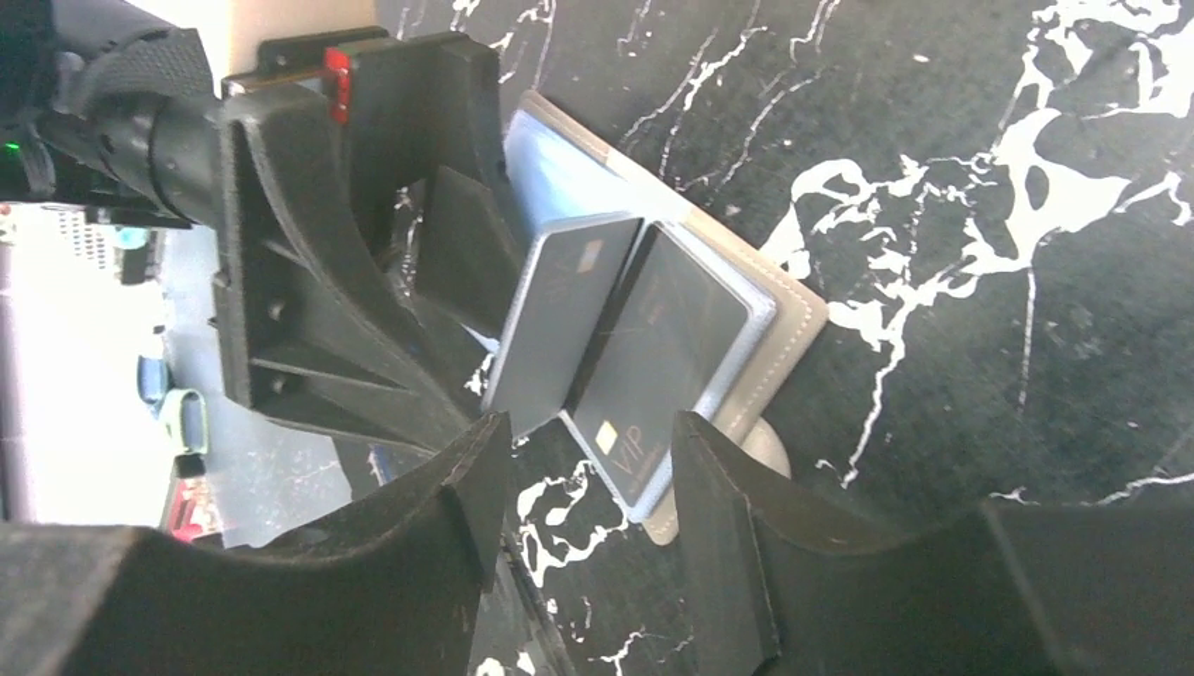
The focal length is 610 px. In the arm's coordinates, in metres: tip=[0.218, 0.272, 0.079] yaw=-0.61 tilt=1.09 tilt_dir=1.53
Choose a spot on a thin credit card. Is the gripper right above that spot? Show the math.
Thin credit card: pixel (690, 317)
Where the gripper would land: (714, 403)
Gap right in the image ≈ -0.008 m
Gap up in the image ≈ 0.026 m
Image right, in the arm's axes = (cos(yaw), sin(yaw)) = (cos(-0.61), sin(-0.61)) = (0.820, -0.573)
Image up, in the arm's axes = (-sin(yaw), cos(yaw)) = (0.573, 0.820)
Move = gap right × image right + gap up × image up = -0.008 × (0.820, -0.573) + 0.026 × (0.573, 0.820) = (0.008, 0.026) m
Target = tip + move = (0.218, 0.272) + (0.008, 0.026) = (0.226, 0.298) m
Length of the move = √(0.008² + 0.026²) = 0.027 m
Lined up (within 0.02 m)? 0.027 ≥ 0.02, so no
